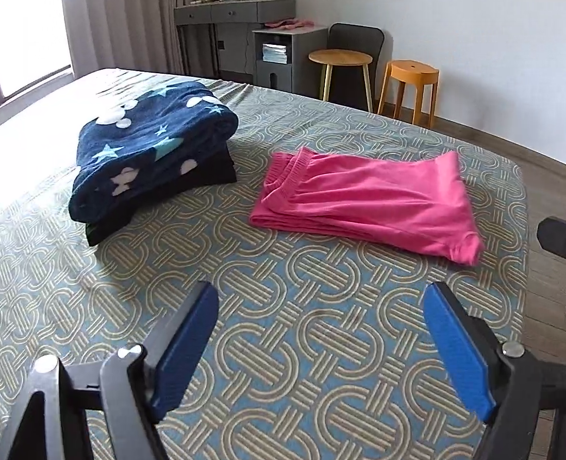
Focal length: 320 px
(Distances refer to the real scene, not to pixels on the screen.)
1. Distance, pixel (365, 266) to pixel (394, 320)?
A straight line from pixel (365, 266) to pixel (394, 320) would be 0.080 m long.
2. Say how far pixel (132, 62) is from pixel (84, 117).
In the real scene, pixel (132, 62) and pixel (84, 117) are separated by 1.646 m, point to point.
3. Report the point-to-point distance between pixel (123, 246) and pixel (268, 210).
distance from pixel (123, 246) to pixel (268, 210) is roughly 0.220 m
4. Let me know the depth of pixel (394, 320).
Pixel (394, 320) appears at a camera distance of 0.319 m.
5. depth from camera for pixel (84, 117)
In this image, the depth of pixel (84, 117) is roughly 0.802 m.
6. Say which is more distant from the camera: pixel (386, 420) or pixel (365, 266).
Looking at pixel (386, 420) and pixel (365, 266), the one further back is pixel (365, 266).
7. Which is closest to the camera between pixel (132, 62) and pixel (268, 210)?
Of pixel (132, 62) and pixel (268, 210), the camera is closer to pixel (268, 210).
